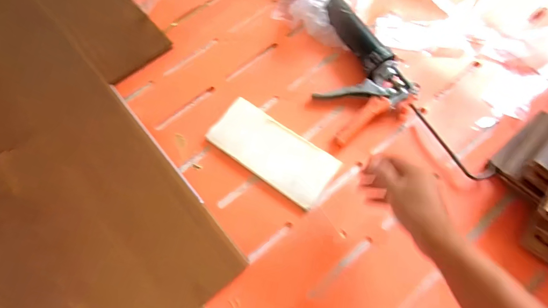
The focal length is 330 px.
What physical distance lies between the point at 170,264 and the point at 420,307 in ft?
1.244

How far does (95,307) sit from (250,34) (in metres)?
0.570

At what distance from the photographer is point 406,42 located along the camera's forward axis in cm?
67.0

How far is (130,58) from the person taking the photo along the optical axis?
2.168 ft

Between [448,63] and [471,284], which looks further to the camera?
[448,63]

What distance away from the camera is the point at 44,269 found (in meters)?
0.512

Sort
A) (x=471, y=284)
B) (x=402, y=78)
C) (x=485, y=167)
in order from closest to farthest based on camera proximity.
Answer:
(x=471, y=284) < (x=485, y=167) < (x=402, y=78)

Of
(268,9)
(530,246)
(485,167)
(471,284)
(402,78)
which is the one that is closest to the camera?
(471,284)

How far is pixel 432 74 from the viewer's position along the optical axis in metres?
0.634

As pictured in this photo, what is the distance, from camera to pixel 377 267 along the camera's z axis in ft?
1.660

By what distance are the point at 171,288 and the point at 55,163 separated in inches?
11.92

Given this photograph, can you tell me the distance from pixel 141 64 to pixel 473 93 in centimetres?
64.2

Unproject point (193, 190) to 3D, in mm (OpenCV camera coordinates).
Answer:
(-138, 62, 560)

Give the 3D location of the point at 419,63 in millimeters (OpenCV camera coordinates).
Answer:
(286, -178, 646)

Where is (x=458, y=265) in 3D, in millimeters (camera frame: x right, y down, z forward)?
(189, 115, 337)

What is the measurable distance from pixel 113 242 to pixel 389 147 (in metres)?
0.488

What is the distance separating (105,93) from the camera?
62.0 centimetres

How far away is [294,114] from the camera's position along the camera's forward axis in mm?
618

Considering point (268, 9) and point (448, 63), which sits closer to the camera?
point (448, 63)

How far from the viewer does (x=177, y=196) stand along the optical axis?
0.551 m

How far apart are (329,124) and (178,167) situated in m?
0.284

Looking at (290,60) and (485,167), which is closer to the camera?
(485,167)

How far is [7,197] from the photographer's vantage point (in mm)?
558
